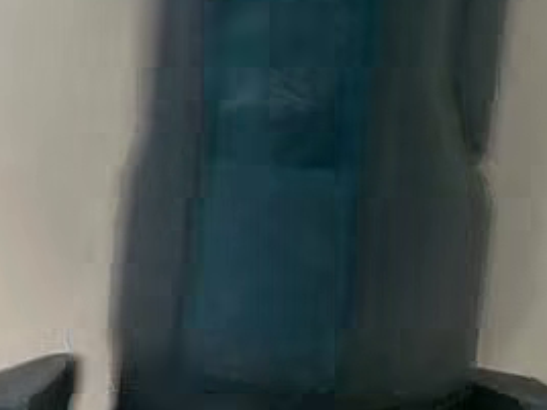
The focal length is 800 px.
depth to the point at (x=431, y=343): 0.077m
distance the point at (x=431, y=343) to the point at (x=337, y=156): 0.020m
estimated depth of the point at (x=337, y=156): 0.073m
